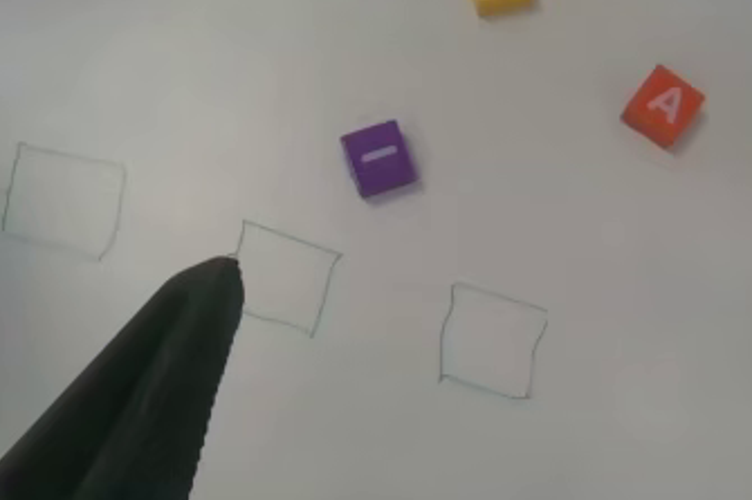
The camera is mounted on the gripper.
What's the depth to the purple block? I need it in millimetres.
Roughly 360 mm
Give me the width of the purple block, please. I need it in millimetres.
Roughly 30 mm
